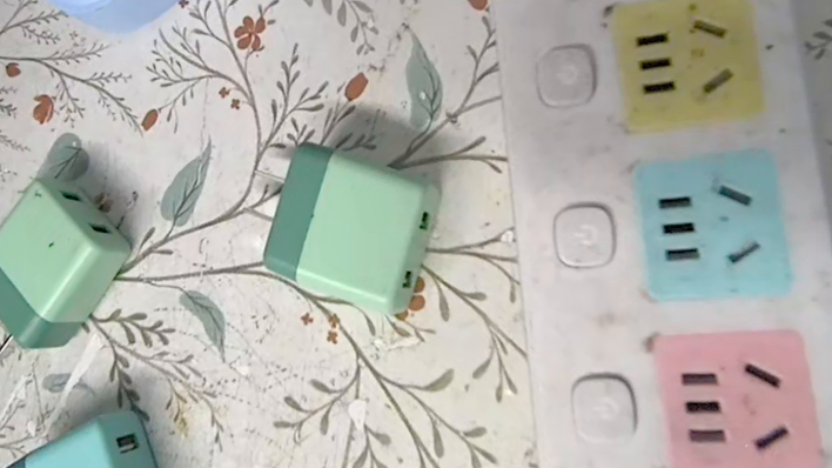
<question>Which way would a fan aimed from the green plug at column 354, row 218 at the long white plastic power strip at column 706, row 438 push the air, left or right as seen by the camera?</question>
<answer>right</answer>
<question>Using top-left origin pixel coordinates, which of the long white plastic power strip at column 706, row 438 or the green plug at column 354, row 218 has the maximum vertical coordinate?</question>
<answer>the long white plastic power strip</answer>
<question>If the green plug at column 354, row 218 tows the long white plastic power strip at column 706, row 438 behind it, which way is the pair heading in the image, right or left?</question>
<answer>left</answer>
